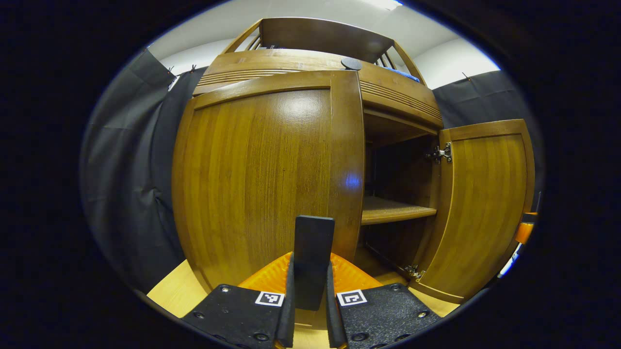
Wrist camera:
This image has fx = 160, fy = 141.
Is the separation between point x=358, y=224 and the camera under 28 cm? Yes.
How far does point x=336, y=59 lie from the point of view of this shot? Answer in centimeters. Looks like 24 cm.
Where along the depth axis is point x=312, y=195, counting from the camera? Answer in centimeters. The depth is 17 cm.
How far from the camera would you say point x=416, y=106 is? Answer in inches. Point x=416, y=106 sits about 10 in away.
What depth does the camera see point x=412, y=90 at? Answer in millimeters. The depth is 260 mm.
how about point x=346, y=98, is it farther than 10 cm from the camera Yes.
